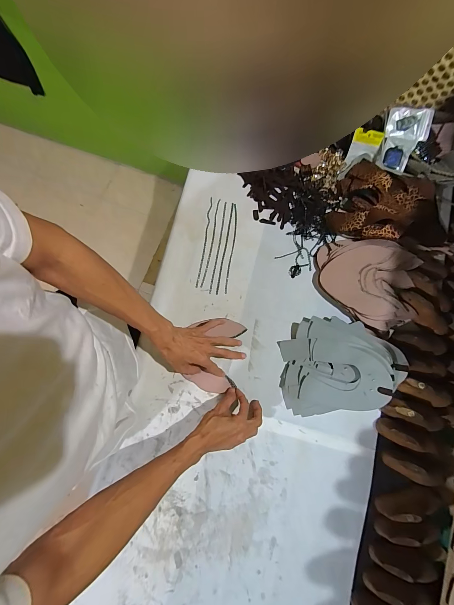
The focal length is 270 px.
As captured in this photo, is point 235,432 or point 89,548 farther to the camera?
point 235,432

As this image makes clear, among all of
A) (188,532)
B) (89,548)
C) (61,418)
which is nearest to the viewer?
(61,418)

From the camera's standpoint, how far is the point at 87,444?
0.34 meters

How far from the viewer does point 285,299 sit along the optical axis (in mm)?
645

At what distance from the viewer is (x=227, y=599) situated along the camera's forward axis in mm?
534

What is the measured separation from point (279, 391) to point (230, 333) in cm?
17.2

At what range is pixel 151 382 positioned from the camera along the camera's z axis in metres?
0.60

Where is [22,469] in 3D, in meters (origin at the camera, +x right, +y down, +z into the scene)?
(-0.171, 0.139, 0.223)

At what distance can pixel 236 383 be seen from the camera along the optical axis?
60.6 centimetres

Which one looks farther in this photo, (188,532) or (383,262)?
(383,262)

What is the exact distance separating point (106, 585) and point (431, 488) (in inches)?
27.36

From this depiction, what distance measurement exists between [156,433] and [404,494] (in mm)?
536

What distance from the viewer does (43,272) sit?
338mm

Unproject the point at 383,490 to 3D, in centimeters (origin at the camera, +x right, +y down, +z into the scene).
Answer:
(33.1, 39.8, 56.4)

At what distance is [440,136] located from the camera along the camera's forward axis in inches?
26.27

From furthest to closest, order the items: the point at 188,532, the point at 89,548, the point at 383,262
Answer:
1. the point at 383,262
2. the point at 188,532
3. the point at 89,548

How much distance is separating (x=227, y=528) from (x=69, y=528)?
364mm

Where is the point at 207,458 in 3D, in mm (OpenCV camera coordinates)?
(-42, 340, 583)

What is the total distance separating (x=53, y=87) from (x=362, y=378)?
1664 mm

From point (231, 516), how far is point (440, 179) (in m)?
0.90

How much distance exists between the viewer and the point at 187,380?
1.989 feet

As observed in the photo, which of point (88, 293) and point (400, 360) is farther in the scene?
point (400, 360)

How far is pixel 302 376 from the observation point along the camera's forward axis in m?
0.58
